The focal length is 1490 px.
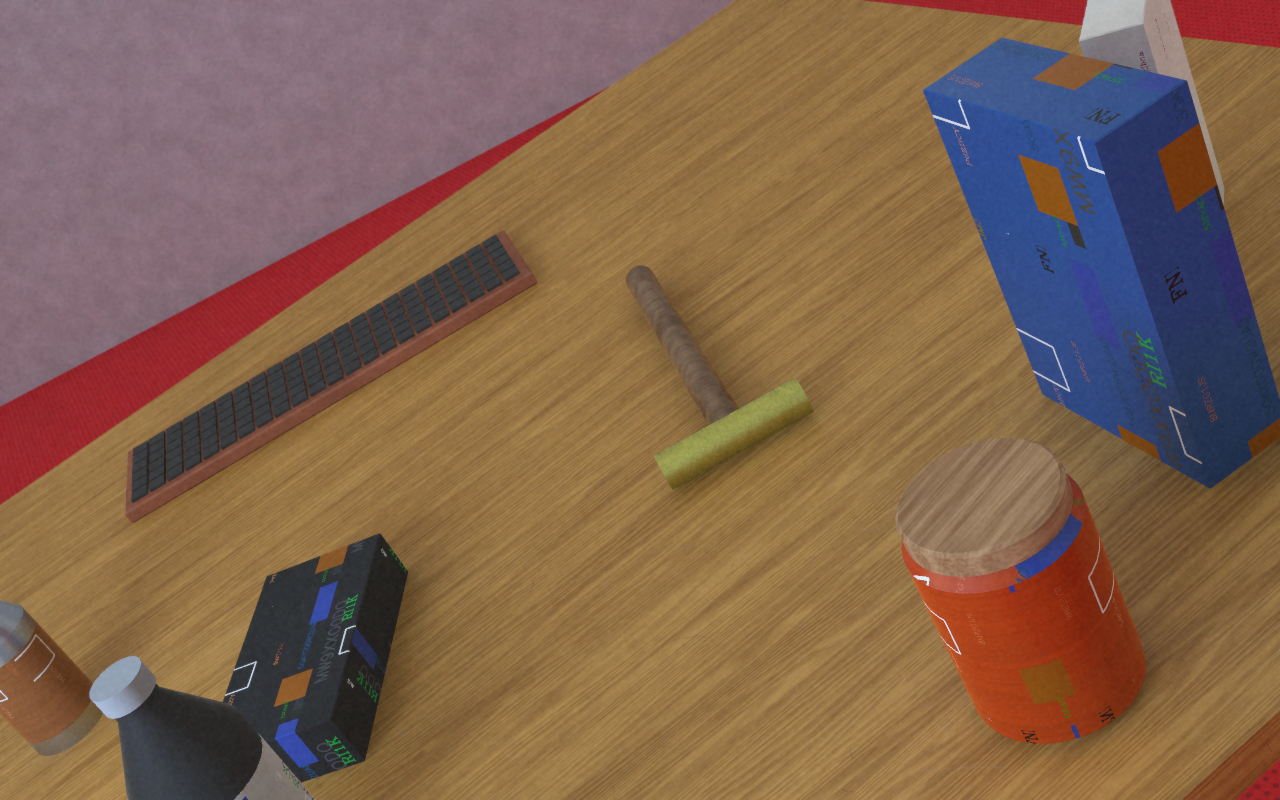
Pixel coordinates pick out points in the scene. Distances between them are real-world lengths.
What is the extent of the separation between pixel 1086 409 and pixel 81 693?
0.75 metres

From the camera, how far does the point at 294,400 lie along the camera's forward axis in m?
1.38

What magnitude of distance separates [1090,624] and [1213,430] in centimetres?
16.9

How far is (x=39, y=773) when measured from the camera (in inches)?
43.35

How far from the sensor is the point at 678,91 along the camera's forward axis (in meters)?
1.61

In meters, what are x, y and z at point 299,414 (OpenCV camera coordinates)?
(-0.314, 0.013, 1.372)

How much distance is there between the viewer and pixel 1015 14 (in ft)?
11.75

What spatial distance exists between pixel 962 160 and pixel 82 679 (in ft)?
2.46

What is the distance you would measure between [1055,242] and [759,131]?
0.68m

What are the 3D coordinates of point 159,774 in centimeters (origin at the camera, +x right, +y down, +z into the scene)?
(-24.2, 18.9, 75.1)

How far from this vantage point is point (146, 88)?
427.9cm

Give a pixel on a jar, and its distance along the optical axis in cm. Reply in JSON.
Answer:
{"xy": [1021, 590], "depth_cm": 65.0}

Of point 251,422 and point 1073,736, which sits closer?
point 1073,736

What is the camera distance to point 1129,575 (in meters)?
0.77

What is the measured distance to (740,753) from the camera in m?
0.80

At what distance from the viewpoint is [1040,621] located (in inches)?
26.00

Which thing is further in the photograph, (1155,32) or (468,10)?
(468,10)

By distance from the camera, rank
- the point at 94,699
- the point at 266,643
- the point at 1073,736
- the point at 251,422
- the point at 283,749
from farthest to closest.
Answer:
the point at 251,422
the point at 266,643
the point at 283,749
the point at 94,699
the point at 1073,736
